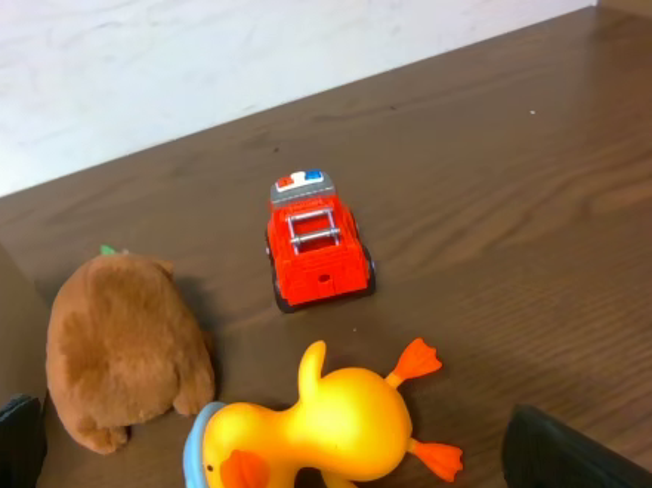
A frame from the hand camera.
Q1. From the camera's view, which way should the gripper move to reach the brown plush at [127, 345]: right or left?
A1. left

Q2. After swapping the red toy truck at [321, 261] with the brown plush at [127, 345], is the red toy truck at [321, 261] on the right or left side of the brown plush at [127, 345], as seen by the camera?
A2. left

Q3. Which of the yellow duck at [340, 434] or the red toy truck at [321, 261] survives longer if the picture is cropped upward from its bottom?
A3. the red toy truck

